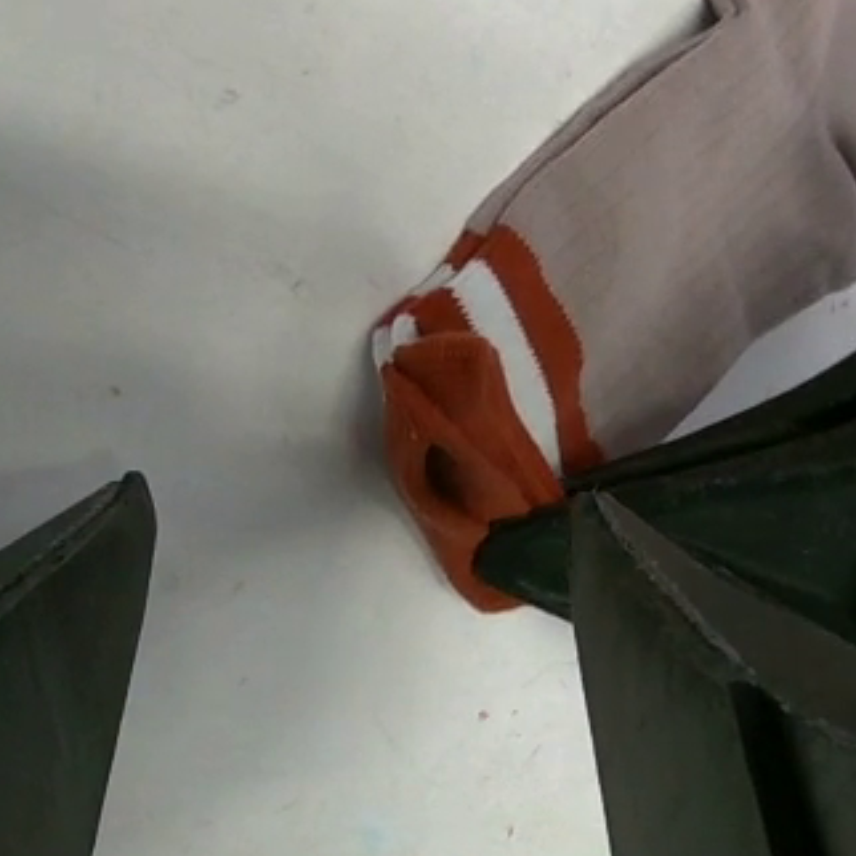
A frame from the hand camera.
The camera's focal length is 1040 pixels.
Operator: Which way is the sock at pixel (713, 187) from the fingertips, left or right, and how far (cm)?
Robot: Right: 7.7 cm
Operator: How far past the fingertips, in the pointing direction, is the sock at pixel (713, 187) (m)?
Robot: 0.109 m
